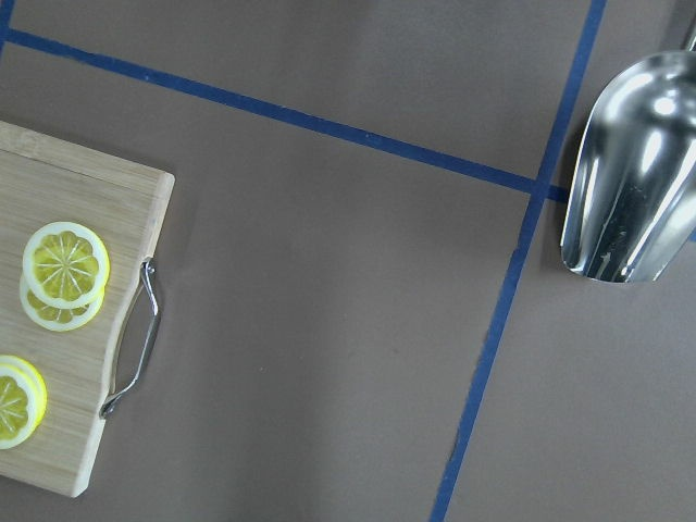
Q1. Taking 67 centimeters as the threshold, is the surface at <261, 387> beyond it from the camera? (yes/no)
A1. No.

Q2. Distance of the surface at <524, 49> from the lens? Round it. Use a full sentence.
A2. Along the camera's viewing axis, the surface at <524, 49> is 35 centimeters out.

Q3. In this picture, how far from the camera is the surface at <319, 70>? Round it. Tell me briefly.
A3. The surface at <319, 70> is at a depth of 36 centimeters.

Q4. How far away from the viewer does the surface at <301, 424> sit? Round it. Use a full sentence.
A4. Relative to the camera, the surface at <301, 424> sits at a depth of 37 centimeters.

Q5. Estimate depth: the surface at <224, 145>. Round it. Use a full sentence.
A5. From the look of it, the surface at <224, 145> is 36 centimeters from the camera.

